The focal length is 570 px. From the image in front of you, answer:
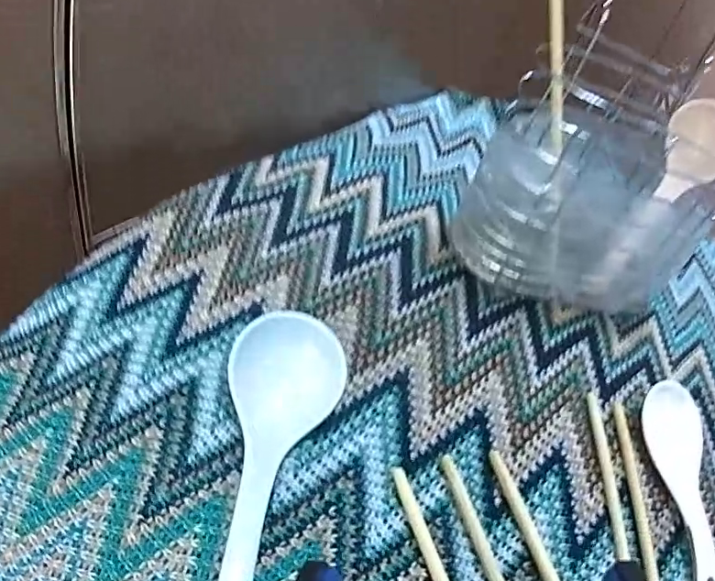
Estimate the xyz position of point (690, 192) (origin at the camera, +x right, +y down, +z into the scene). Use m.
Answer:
(0.170, -0.060, 0.259)

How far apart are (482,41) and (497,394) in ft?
1.22

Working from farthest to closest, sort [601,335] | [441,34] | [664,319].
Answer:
[441,34], [664,319], [601,335]

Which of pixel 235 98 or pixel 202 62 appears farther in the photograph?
pixel 235 98

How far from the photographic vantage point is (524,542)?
0.21m

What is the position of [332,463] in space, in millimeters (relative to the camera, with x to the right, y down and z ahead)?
(-11, 70, 224)

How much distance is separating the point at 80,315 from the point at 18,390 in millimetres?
48

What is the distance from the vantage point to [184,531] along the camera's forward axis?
19.1cm

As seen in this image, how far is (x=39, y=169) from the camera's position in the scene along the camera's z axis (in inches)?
11.09

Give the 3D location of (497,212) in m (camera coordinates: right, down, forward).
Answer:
(0.073, -0.043, 0.295)

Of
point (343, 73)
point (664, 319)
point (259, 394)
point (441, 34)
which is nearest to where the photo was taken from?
point (259, 394)

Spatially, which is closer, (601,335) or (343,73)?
(601,335)

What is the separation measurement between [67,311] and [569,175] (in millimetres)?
251

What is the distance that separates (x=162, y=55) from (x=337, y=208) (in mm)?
147

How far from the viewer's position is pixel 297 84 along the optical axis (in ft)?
1.27

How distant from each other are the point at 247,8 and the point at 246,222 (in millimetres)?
135

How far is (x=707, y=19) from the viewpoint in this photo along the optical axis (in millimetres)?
810

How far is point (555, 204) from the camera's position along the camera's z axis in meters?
0.27

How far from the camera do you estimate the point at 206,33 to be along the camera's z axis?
1.005 feet

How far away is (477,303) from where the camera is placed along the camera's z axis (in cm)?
31.1

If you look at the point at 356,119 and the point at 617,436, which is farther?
the point at 356,119

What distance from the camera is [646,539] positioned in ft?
0.70

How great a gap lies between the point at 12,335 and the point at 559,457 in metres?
0.27
